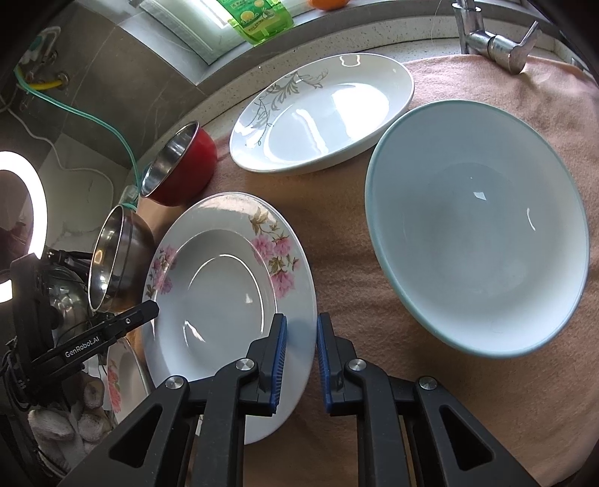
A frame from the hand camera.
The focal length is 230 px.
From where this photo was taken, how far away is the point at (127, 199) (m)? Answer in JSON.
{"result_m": 0.396}
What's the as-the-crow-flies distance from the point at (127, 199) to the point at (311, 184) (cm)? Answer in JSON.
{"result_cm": 45.9}
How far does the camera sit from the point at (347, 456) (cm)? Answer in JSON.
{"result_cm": 10.6}
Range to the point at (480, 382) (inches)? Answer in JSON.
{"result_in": 3.3}
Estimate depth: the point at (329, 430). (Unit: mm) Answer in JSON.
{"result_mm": 117}
